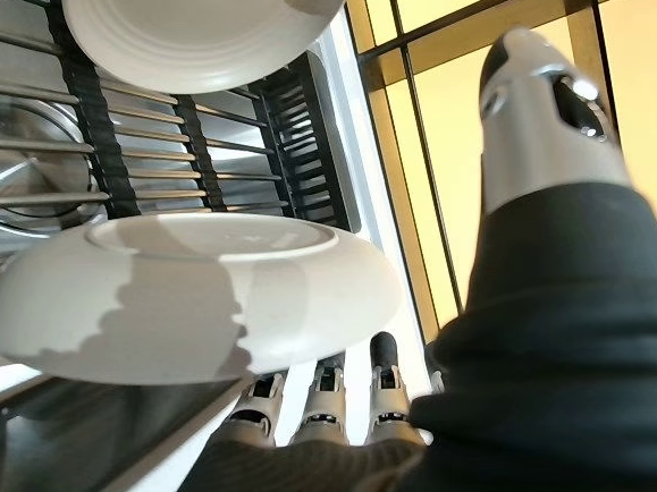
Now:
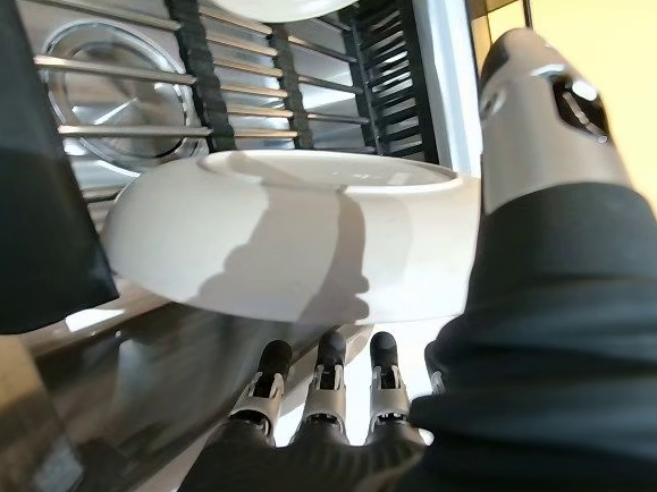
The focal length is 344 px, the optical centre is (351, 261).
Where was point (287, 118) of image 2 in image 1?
[194, 179]
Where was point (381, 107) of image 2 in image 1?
[293, 165]
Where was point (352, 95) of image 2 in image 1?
[264, 156]
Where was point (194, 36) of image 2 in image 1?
[94, 109]
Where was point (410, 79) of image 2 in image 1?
[315, 143]
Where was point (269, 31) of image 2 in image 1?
[175, 101]
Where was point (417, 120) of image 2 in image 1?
[324, 178]
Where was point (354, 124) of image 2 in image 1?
[267, 181]
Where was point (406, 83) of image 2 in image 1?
[313, 146]
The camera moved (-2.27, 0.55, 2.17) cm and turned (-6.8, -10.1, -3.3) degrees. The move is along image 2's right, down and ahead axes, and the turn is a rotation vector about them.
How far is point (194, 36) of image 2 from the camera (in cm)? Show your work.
Match in image 1: (94, 109)
Lens distortion: small
Corrected for the turn = (94, 109) rotated by (6.8, 10.1, 3.3) degrees = (176, 64)
Disparity in y = 64 − 36 = 28 px
Pixels from centre = 64 − 261 = -197 px
Depth = (focal length × move down − pixels from centre × move ahead) / disparity = (344 × 0.55 − (-197) × 2.17) / 28 = (189.2 − (-427.49)) / 28 = 616.69 / 28 = 22.0 cm
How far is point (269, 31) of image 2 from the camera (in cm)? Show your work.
Match in image 1: (175, 101)
Lens distortion: small
Corrected for the turn = (175, 101) rotated by (6.8, 10.1, 3.3) degrees = (248, 53)
Disparity in y = 53 − 31 = 22 px
Pixels from centre = 53 − 261 = -208 px
Depth = (focal length × move down − pixels from centre × move ahead) / disparity = (344 × 0.55 − (-208) × 2.17) / 22 = (189.2 − (-451.36)) / 22 = 640.56 / 22 = 29.1 cm
